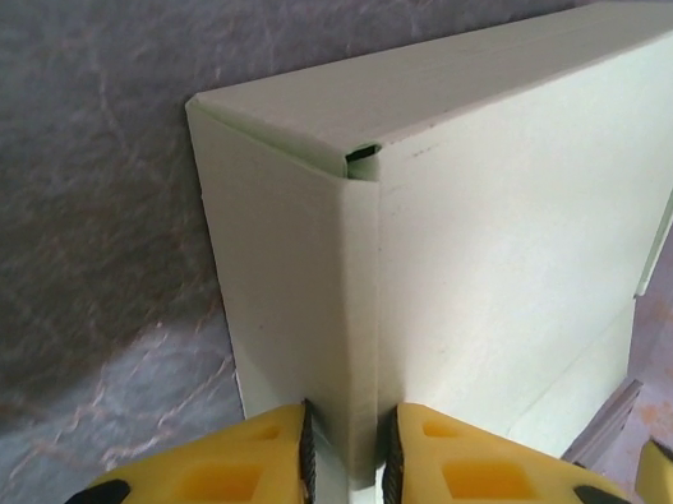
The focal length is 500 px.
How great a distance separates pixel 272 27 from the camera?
0.292 ft

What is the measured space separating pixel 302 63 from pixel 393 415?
0.07 metres

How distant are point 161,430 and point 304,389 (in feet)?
0.13

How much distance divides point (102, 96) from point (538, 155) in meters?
0.07

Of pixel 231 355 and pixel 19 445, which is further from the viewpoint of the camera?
pixel 231 355

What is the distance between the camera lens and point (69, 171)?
0.247 feet

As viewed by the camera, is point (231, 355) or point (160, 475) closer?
point (160, 475)

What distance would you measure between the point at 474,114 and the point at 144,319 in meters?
0.07

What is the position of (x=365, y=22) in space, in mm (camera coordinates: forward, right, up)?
(103, 6, 48)

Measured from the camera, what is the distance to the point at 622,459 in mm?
697

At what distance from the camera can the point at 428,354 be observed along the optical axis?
8.7 cm

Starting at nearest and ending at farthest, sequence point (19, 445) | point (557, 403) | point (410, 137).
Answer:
point (410, 137) → point (19, 445) → point (557, 403)

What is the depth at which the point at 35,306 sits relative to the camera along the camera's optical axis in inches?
3.13

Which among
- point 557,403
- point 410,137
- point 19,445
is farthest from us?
point 557,403

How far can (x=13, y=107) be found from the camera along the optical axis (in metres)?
0.07

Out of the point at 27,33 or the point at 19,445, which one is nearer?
the point at 27,33

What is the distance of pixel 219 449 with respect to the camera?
72 millimetres

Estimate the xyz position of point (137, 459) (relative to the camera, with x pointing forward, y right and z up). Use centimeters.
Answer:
(10.7, -4.2, -4.4)

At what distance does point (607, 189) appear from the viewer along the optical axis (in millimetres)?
118

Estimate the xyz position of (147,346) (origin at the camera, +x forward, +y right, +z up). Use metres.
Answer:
(0.098, -0.037, -0.018)

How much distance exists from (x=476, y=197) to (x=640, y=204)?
0.09 meters

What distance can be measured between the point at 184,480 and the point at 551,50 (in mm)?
99

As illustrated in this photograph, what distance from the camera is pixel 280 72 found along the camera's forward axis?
3.69 inches
